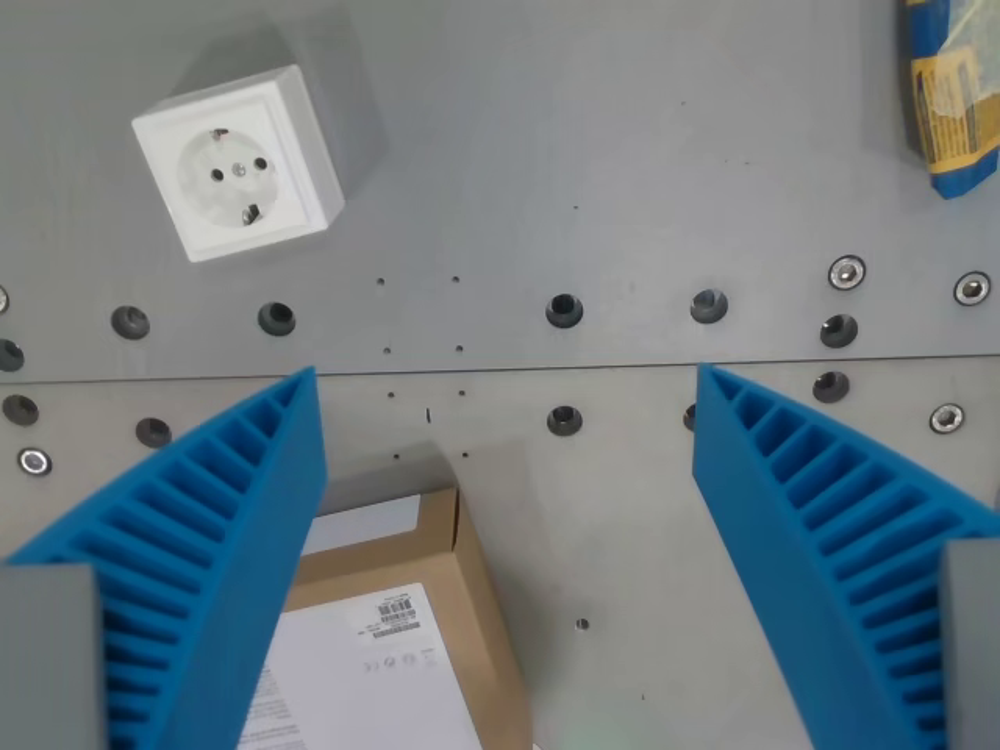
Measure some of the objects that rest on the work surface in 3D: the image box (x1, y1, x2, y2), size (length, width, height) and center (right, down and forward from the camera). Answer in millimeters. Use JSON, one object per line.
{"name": "white power socket", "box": [133, 66, 344, 261], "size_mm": [64, 63, 51], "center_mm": [-107, -92, 405]}

